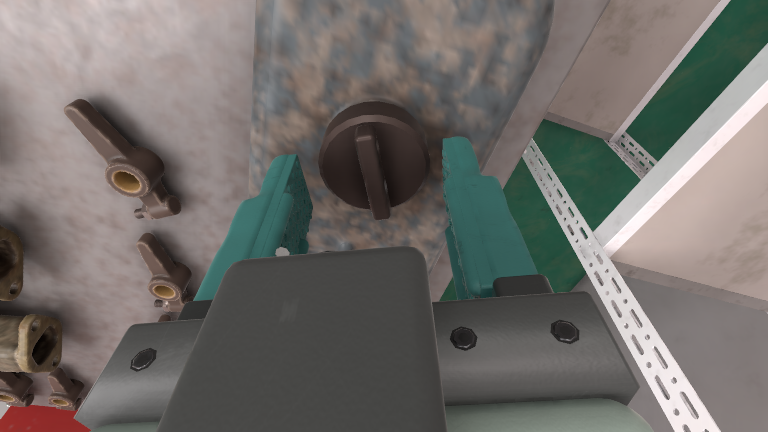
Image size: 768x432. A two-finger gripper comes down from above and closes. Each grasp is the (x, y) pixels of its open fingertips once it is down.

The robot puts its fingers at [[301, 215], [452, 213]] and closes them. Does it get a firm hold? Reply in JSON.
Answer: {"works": false, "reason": "misses"}

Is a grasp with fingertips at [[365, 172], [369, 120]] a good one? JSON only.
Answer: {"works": false, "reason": "too_narrow"}

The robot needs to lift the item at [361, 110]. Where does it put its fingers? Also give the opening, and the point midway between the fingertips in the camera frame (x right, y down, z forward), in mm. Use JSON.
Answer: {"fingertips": [[296, 144], [451, 151]], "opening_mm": 70, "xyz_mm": [-4, -31, 170]}

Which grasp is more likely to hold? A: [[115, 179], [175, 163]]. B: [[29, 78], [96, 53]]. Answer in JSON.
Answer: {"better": "A", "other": "misses"}

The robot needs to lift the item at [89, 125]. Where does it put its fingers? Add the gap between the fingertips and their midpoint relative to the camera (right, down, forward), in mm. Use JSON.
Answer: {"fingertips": [[102, 162], [168, 153]], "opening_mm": 50, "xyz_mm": [-172, -40, 258]}

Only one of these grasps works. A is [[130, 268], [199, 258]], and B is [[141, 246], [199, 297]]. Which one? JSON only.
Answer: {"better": "A", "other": "slips"}

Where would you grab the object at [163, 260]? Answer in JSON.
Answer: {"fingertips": [[140, 267], [197, 266]]}

